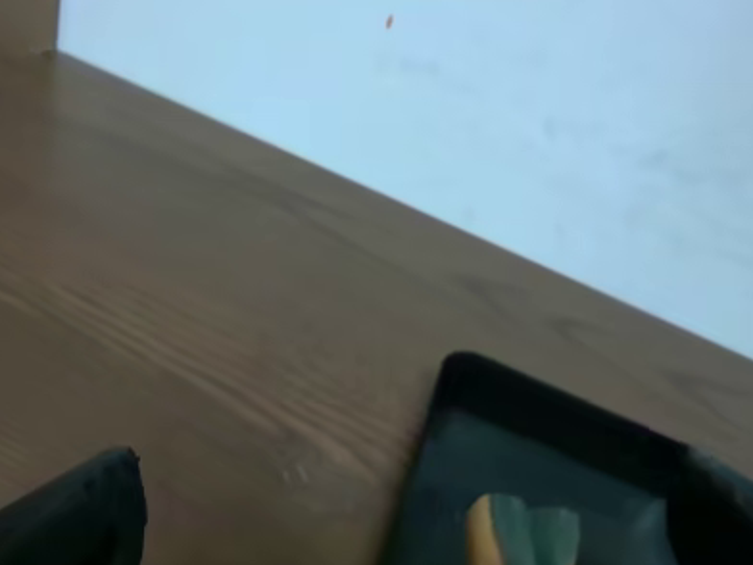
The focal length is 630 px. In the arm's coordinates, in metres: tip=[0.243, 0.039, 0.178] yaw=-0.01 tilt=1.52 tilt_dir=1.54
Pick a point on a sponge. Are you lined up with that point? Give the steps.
Sponge: at (515, 552)
Spot straight below the gripper: below the image
Offset right in the image ≈ 0.109 m
Offset up in the image ≈ 0.120 m
Image right, in the arm's axes = (cos(yaw), sin(yaw)) = (cos(-0.01), sin(-0.01)) = (1.000, -0.010)
Image up, in the arm's axes = (-sin(yaw), cos(yaw)) = (0.010, 1.000)
Move = offset right * image right + offset up * image up = 0.109 * (1.000, -0.010) + 0.120 * (0.010, 1.000) = (0.110, 0.119) m
Target = tip + move = (0.243, 0.039) + (0.110, 0.119) = (0.353, 0.158) m
Length of the move = sqrt(0.110^2 + 0.119^2) = 0.162 m
Lined up (within 0.02 m)? 0.162 >= 0.02, so no
